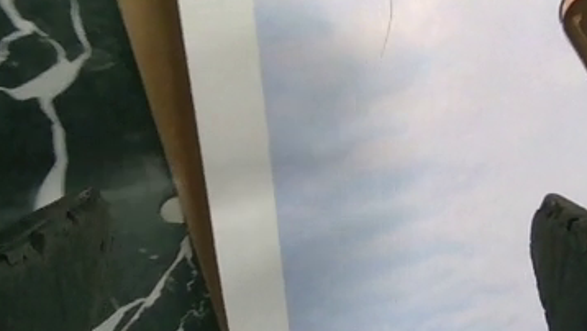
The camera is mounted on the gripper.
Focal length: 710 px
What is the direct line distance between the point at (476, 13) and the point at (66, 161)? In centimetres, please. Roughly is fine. 11 centimetres
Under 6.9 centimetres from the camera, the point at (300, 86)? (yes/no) No
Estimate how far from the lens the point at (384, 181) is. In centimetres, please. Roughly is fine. 19 centimetres
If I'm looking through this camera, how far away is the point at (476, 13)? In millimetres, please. 184 millimetres
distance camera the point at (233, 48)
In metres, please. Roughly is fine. 0.16 metres
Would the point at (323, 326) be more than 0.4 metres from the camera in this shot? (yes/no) No
